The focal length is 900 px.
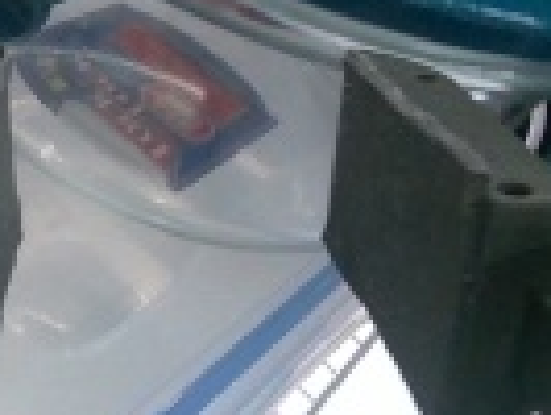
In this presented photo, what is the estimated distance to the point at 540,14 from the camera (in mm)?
169

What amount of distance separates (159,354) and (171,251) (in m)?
0.03

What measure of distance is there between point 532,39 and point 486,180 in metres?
0.09

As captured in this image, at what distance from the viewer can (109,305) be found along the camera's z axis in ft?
0.52

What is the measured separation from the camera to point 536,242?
0.285 ft

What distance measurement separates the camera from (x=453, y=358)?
0.09 metres

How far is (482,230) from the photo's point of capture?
8.7 cm

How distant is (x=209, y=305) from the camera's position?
0.17 metres

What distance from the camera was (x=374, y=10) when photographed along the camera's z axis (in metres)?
0.16

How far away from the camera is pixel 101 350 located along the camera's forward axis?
0.15 metres

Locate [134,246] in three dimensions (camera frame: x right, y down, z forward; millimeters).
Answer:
(-27, 8, 173)

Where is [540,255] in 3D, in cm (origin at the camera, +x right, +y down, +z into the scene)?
(2.4, 0.4, 8.8)

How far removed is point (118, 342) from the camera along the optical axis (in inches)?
6.08

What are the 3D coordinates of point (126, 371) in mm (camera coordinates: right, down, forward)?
(-25, 27, 151)
